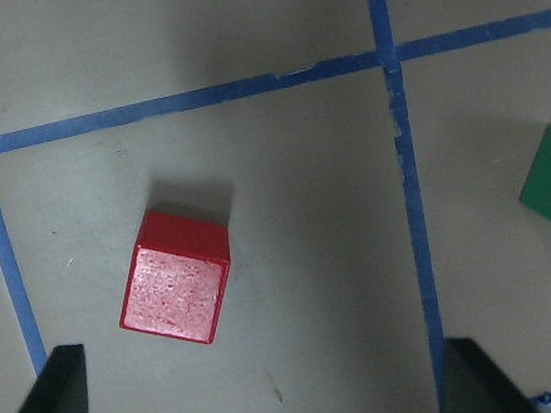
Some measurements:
**How distant is the block @ [181, 255] from the gripper fingertips?
(A) 2.2 inches
(B) 3.4 inches
(C) 5.3 inches**
(C) 5.3 inches

